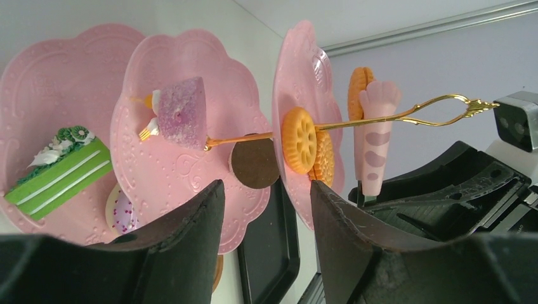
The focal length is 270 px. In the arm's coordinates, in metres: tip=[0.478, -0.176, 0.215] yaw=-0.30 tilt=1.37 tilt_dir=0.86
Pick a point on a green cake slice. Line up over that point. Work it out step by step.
Green cake slice: at (60, 178)
Spot straight below the gripper: (147, 192)
Error right in the image ≈ -0.021 m
Error up in the image ≈ 0.011 m
Image right, in the arm's axes = (cos(yaw), sin(yaw)) = (cos(-0.30), sin(-0.30)) = (0.955, -0.296)
Image up, in the arm's axes = (-sin(yaw), cos(yaw)) = (0.296, 0.955)
Move = error right × image right + error up × image up = -0.021 × (0.955, -0.296) + 0.011 × (0.296, 0.955) = (-0.017, 0.017) m
Goal = tip + move = (0.478, -0.176) + (-0.017, 0.017) = (0.461, -0.159) m
Distance to move = √((-0.017)² + 0.017²) = 0.024 m
Already lined up (within 0.02 m)? 0.024 ≥ 0.02, so no
